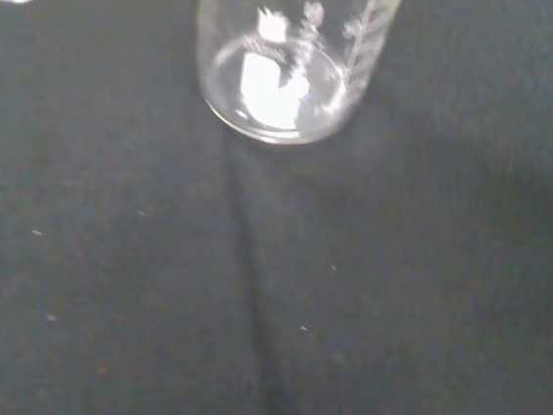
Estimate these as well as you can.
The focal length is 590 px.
- Tell which is farther away: the spot at pixel (x=21, y=202) or the spot at pixel (x=336, y=141).
- The spot at pixel (x=336, y=141)
- What's the length of the vector from the spot at pixel (x=21, y=202) to the spot at pixel (x=157, y=242)?
- 46 millimeters
- In this picture, how far from the camera is the spot at pixel (x=307, y=227)?
- 208 millimeters
